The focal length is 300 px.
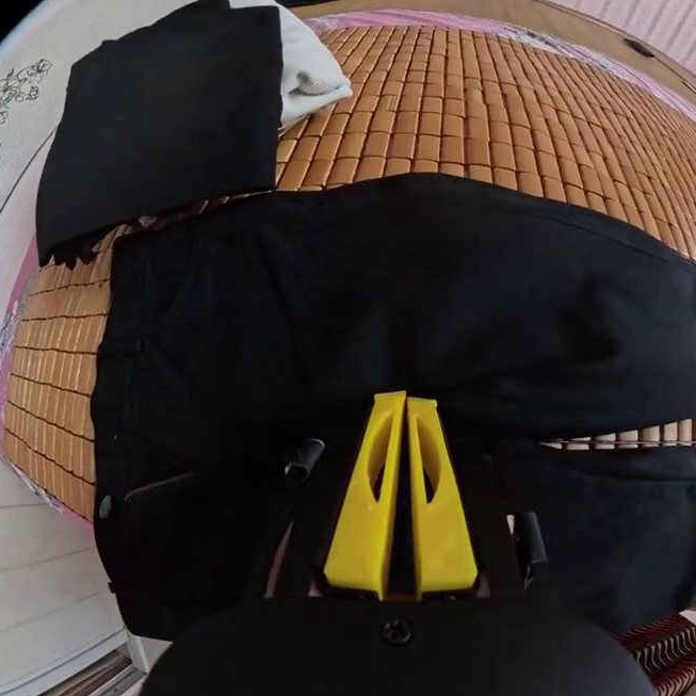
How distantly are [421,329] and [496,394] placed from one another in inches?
2.62

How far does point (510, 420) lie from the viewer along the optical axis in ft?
0.578

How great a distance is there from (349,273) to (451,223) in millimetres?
87

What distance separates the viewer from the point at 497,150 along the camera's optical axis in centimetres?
26.5

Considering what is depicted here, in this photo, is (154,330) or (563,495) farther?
(154,330)

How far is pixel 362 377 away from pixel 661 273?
1.000ft

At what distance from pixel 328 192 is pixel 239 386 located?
175mm

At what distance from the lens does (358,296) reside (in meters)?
0.209

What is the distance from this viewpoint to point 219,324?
0.744 ft

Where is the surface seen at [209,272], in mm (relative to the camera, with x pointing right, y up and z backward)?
(-118, 65, -242)

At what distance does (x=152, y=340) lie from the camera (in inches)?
9.15

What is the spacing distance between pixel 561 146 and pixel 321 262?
328 mm

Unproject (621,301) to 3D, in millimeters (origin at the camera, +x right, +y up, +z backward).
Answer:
(223, 50, -181)

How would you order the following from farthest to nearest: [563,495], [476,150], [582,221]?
1. [476,150]
2. [582,221]
3. [563,495]

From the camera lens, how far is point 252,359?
212 millimetres

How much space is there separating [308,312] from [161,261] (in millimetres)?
166

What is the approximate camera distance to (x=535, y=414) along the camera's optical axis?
0.571 feet

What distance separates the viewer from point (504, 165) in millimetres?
257

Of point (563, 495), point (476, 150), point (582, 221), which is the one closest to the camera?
point (563, 495)

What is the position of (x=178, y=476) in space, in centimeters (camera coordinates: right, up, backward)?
(-13.5, -9.1, -20.0)

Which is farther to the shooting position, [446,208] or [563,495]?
[446,208]

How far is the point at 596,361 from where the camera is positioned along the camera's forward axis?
6.85 inches
